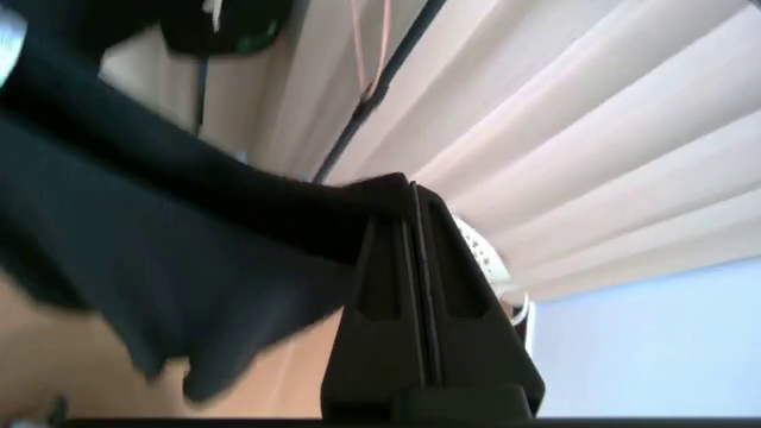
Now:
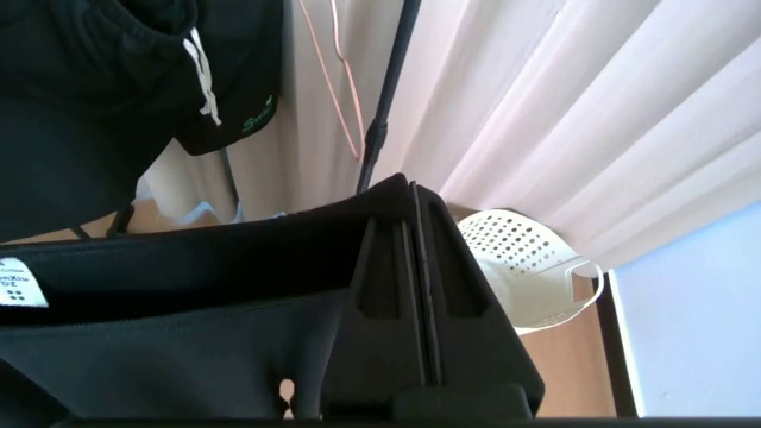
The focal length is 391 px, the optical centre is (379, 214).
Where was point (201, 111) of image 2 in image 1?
[203, 7]
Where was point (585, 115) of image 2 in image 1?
[564, 149]
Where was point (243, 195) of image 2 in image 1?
[207, 123]
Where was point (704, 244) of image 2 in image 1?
[620, 300]
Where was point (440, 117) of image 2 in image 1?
[433, 106]
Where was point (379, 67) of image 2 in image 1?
[395, 33]
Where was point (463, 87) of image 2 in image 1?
[465, 83]
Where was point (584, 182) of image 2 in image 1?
[540, 212]
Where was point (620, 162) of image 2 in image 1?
[577, 203]
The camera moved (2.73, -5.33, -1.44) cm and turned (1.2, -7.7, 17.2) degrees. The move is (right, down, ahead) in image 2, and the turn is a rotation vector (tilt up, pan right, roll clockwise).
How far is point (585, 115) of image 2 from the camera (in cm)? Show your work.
Same point in image 1: (564, 149)
Lens distortion: small
Corrected for the turn = (564, 149) rotated by (-1.2, 7.7, -17.2) degrees = (602, 89)
Shift in y = 89 - 115 = -26 px
Pixels from centre = 89 - 214 = -125 px
Depth = (focal length · move down - pixels from centre · move ahead) / shift = (391 · (-5.33) - (-125) · (-1.44)) / (-26) = (-2084.03 - 180) / (-26) = -2264.03 / (-26) = 87.1 cm
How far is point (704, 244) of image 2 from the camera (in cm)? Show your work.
Same point in image 1: (620, 300)
Lens distortion: small
Corrected for the turn = (620, 300) rotated by (-1.2, 7.7, -17.2) degrees = (718, 226)
Shift in y = 226 - 244 = -18 px
Pixels from centre = 226 - 214 = 12 px
Depth = (focal length · move down - pixels from centre · move ahead) / shift = (391 · (-5.33) - 12 · (-1.44)) / (-18) = (-2084.03 - (-17.28)) / (-18) = -2066.75 / (-18) = 114.8 cm
